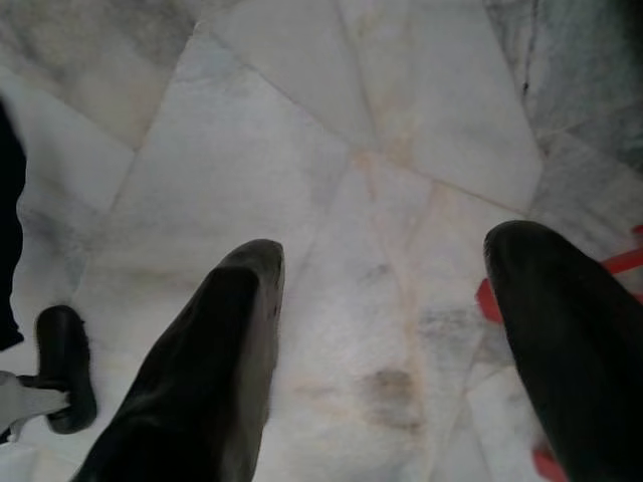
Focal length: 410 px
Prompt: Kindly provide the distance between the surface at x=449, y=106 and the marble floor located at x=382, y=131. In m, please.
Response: 0.122

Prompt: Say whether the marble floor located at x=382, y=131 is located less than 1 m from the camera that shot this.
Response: Yep.

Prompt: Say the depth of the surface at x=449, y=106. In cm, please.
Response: 67.9

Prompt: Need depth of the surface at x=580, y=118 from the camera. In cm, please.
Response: 69.8

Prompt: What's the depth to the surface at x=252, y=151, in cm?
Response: 65.9

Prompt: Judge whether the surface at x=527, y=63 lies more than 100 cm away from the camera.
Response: Nope.

